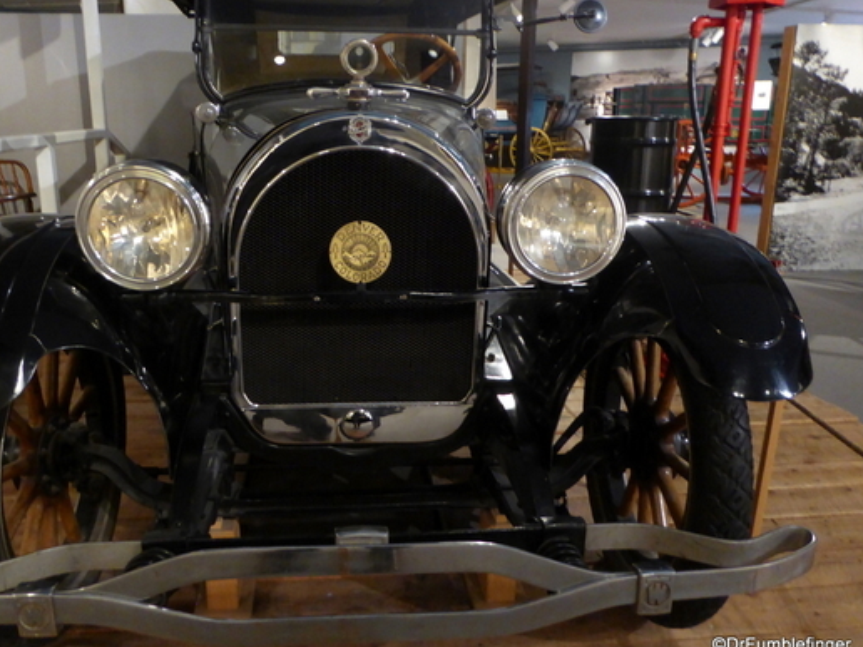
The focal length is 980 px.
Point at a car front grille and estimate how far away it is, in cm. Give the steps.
Pixel: (358, 328)
Endpoints: (345, 402), (372, 151)
Apparent span = sqrt((372 - 345)^2 + (402 - 151)^2) = 252 px
Physical span: about 64.8 cm
Depth = focal length * physical span / apparent span = 980 * 64.8 / 252 = 252.0 cm
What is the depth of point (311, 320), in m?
2.540
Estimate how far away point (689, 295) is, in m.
2.466
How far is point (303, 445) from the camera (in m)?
2.645
